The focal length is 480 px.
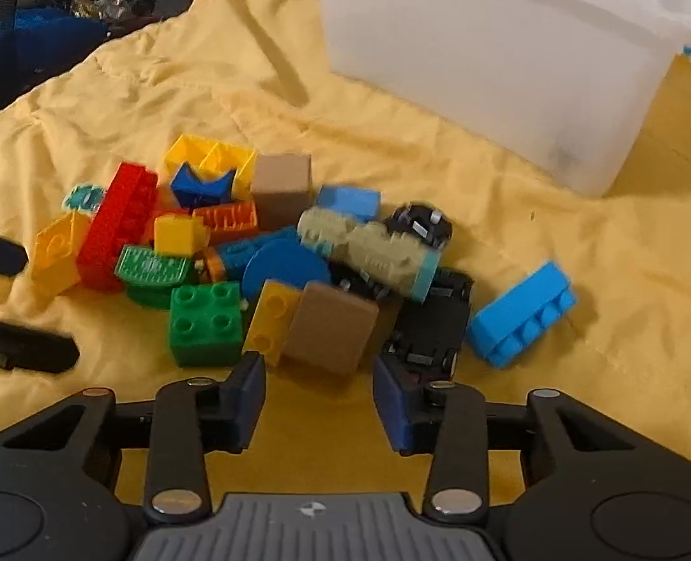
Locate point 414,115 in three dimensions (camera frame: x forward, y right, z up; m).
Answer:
(0.301, 0.047, 0.109)

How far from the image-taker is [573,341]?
0.20 metres

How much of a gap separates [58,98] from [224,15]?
0.531 feet

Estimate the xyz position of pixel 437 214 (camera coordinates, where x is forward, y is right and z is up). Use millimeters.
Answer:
(223, 44, 31)

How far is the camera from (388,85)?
31.1cm

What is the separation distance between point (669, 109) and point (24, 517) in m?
0.43

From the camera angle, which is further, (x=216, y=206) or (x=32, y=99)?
(x=32, y=99)

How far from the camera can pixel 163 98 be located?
306 millimetres

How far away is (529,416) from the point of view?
0.277ft

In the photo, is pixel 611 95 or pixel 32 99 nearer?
pixel 611 95

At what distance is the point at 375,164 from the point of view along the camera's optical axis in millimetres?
261

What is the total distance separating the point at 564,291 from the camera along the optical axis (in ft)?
0.61

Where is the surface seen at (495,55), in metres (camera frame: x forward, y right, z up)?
(0.234, 0.085, 0.123)

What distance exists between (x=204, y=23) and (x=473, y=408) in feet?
1.32

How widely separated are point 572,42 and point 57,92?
1.224ft

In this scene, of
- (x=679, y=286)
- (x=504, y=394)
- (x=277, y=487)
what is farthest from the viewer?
(x=679, y=286)

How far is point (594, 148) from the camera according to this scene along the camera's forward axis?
0.23 metres

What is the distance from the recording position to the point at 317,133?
27.5 cm

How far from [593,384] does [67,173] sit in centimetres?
31.0

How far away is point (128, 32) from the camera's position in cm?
71.7

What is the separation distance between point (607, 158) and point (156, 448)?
0.26 meters

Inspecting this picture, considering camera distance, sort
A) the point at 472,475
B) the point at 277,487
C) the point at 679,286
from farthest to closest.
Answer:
the point at 679,286
the point at 277,487
the point at 472,475

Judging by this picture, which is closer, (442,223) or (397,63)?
(442,223)
